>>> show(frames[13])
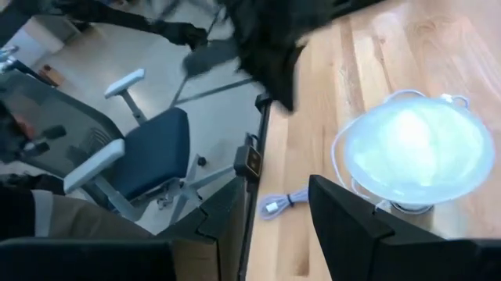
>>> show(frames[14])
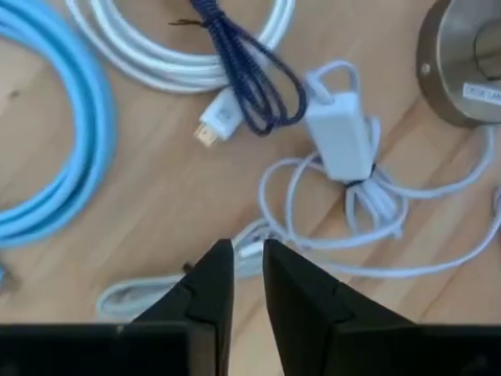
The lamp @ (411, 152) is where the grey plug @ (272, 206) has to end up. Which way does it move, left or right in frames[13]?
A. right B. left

A

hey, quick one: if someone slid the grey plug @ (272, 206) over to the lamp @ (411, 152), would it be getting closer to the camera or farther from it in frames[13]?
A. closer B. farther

A

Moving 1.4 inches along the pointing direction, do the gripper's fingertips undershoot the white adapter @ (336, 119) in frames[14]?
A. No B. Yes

B

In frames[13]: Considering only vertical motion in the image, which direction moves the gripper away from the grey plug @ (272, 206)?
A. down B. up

B

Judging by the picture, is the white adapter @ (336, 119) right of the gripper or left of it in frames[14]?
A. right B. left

A

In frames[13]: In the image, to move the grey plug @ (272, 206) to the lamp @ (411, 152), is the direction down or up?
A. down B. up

B

